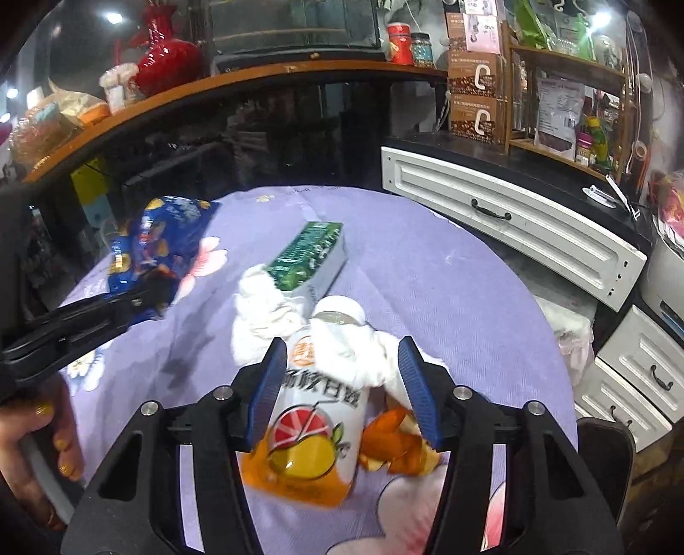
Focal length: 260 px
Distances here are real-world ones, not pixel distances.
I want to know how far the point at <336, 148> is from the point at <420, 487>. A rough figure will do.
1.56 m.
From the camera, how far is the point at <180, 380>? A rough figure will do.
0.19 m.
Where along the depth axis is the point at <408, 346>, counting from the camera? A rough figure will do.
0.11 m.
Which is the more faraway one, the point at <420, 487> or the point at <417, 364>?
The point at <420, 487>.
What's the z-distance of the point at <336, 148> from the camera? A rough figure will do.
1.41 m.
Order the point at <417, 495> and the point at <252, 284> by distance to the camera: which is closest?
The point at <417, 495>.
